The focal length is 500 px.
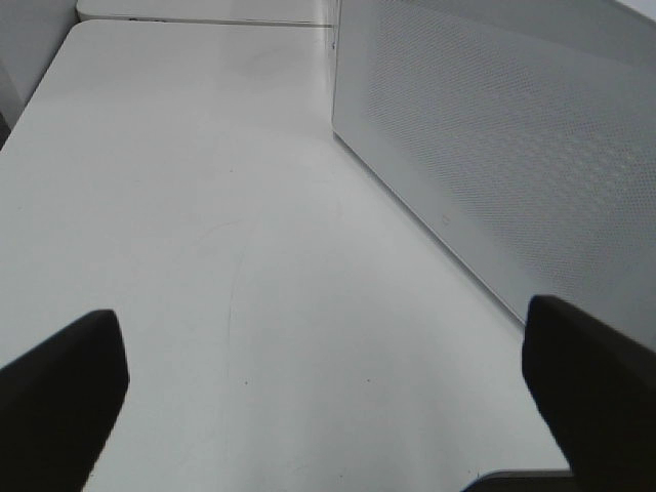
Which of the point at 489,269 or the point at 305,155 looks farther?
the point at 305,155

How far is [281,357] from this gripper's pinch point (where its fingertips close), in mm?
282

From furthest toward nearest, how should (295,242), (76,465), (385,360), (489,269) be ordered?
(295,242)
(489,269)
(385,360)
(76,465)

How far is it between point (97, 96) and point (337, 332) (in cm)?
40.5

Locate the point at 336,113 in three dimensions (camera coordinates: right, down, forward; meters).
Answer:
(0.011, -0.116, 0.530)

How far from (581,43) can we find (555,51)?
1.8 centimetres

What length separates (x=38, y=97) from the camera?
58.7 cm

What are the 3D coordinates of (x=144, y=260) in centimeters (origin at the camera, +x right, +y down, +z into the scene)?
(-16.0, 3.3, 44.5)

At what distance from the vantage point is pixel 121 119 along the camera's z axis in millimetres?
567

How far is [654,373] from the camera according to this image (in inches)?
3.33

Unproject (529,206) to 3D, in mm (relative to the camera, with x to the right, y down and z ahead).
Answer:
(141, -12, 353)

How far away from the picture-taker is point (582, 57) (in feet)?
0.91

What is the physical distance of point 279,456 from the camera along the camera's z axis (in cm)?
34.5

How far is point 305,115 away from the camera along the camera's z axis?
1.909 feet

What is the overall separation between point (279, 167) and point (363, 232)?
0.12 metres

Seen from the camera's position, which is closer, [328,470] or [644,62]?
[644,62]

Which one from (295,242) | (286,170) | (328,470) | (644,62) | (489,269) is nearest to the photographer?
(644,62)

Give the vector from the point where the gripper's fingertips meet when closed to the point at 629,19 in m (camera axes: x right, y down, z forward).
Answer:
(0.147, -0.130, 0.126)

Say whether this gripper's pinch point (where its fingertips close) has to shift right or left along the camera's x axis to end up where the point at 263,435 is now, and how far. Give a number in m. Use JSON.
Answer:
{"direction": "left", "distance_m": 0.043}

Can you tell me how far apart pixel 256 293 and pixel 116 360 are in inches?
12.27

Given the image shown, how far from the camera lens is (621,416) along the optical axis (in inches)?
3.44

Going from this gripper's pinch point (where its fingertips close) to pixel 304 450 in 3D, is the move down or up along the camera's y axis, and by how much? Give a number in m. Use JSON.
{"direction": "down", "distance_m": 0.123}

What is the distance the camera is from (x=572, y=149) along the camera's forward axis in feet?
1.00

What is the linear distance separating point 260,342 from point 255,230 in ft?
0.38

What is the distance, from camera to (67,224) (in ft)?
1.54

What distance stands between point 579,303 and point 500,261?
7.0cm

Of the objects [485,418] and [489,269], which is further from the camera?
[489,269]
